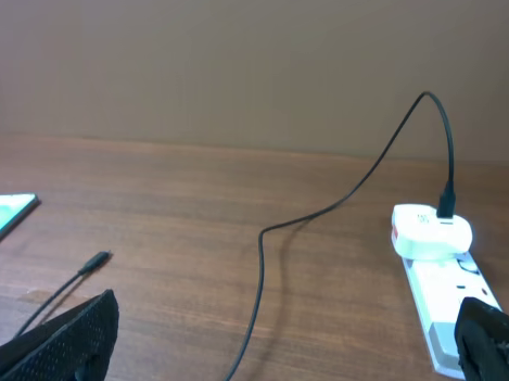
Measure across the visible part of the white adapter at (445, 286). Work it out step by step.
True size ~ 6.6 cm
Edge pixels: (414, 297), (481, 275)
Size in pixels = sqrt((481 - 414)**2 + (297 - 275)**2) = 71 px
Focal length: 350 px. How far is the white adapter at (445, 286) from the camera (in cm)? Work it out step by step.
Distance from the camera = focal length * true size / size in pixels = 350 * 6.6 / 71 = 32.5 cm
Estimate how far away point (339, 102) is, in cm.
57.4
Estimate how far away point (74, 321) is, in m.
0.076
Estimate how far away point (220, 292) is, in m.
0.331
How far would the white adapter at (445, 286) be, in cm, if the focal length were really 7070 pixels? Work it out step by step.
Distance from the camera = focal length * true size / size in pixels = 7070 * 6.6 / 71 = 657.2 cm
